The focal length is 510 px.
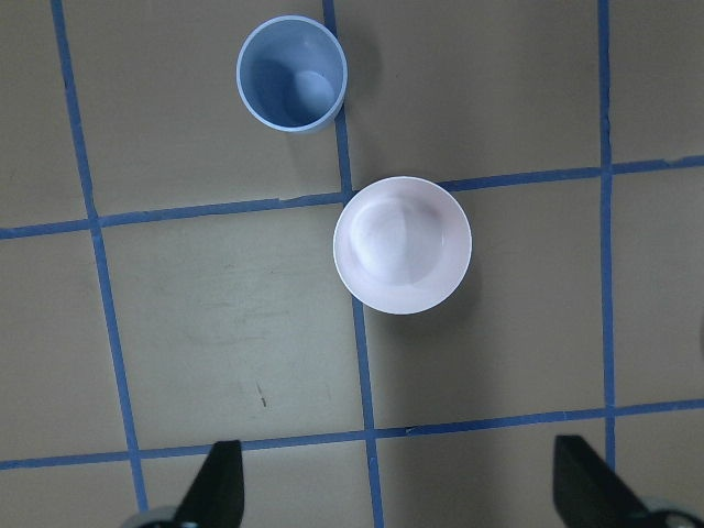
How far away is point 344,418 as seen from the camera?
51.2cm

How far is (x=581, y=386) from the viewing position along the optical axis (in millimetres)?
505

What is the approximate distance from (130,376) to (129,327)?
0.051 metres

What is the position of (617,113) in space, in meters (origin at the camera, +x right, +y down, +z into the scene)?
(0.238, -0.136, 0.463)

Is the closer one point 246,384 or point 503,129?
point 503,129

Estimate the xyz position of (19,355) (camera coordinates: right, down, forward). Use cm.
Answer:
(-33.6, 9.2, 50.4)

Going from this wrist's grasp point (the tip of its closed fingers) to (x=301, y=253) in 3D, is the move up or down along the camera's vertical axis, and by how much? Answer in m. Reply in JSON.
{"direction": "up", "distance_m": 0.068}

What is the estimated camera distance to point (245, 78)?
38.8 centimetres

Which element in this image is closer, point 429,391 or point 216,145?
point 216,145

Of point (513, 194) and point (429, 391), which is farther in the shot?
point (429, 391)

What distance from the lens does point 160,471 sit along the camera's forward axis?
0.523 m

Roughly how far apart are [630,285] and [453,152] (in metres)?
0.214

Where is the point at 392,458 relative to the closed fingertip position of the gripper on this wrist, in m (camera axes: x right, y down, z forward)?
(0.024, 0.141, 0.358)

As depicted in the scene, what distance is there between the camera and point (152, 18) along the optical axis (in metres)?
0.453

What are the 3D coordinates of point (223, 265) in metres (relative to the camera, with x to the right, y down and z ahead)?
(-0.128, 0.002, 0.488)

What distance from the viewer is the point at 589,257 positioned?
484 millimetres

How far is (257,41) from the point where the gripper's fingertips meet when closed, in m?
0.323

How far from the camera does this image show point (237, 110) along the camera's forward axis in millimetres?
466

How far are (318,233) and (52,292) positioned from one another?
266 mm

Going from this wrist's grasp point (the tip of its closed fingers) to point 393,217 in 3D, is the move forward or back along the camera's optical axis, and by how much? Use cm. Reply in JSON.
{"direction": "forward", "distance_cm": 31.8}

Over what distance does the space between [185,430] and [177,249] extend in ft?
0.610

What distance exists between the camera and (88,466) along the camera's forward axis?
0.523 meters

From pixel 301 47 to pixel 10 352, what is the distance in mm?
409

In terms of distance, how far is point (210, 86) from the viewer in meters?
0.463

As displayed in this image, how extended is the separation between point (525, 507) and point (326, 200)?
1.233 feet
